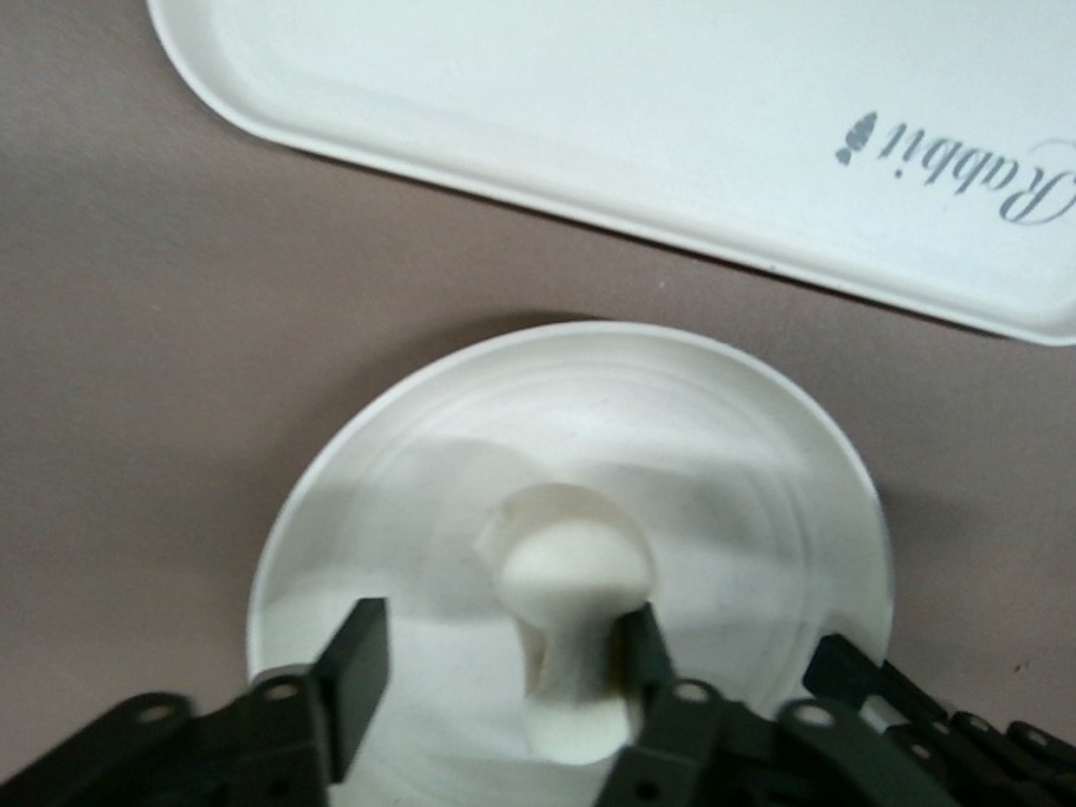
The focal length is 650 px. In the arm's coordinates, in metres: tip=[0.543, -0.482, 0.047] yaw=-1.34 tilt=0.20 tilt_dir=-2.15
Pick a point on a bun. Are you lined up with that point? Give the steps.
Bun: at (569, 587)
Going straight down, the gripper lands at: (490, 574)
Offset right in the picture ≈ 0.014 m
Offset up in the picture ≈ 0.025 m
Picture right, in the arm's axes = (cos(yaw), sin(yaw)) = (cos(-1.34), sin(-1.34)) = (0.229, -0.973)
Picture up, in the arm's axes = (-sin(yaw), cos(yaw)) = (0.973, 0.229)
Move = offset right × picture right + offset up × picture up = 0.014 × (0.229, -0.973) + 0.025 × (0.973, 0.229) = (0.028, -0.008) m
Target = tip + move = (0.543, -0.482) + (0.028, -0.008) = (0.571, -0.490) m
Length of the move = √(0.028² + (-0.008)²) = 0.029 m
Lined up (within 0.02 m)? 0.029 ≥ 0.02, so no
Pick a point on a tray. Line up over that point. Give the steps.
Tray: at (673, 100)
Going straight down, the gripper lands at: (490, 574)
Offset right in the picture ≈ 0.057 m
Offset up in the picture ≈ 0.141 m
Picture right, in the arm's axes = (cos(yaw), sin(yaw)) = (cos(-1.34), sin(-1.34)) = (0.229, -0.973)
Picture up, in the arm's axes = (-sin(yaw), cos(yaw)) = (0.973, 0.229)
Move = offset right × picture right + offset up × picture up = 0.057 × (0.229, -0.973) + 0.141 × (0.973, 0.229) = (0.150, -0.023) m
Target = tip + move = (0.543, -0.482) + (0.150, -0.023) = (0.693, -0.505) m
Length of the move = √(0.150² + (-0.023)²) = 0.152 m
Lined up before the move (within 0.02 m)? 0.152 ≥ 0.02, so no
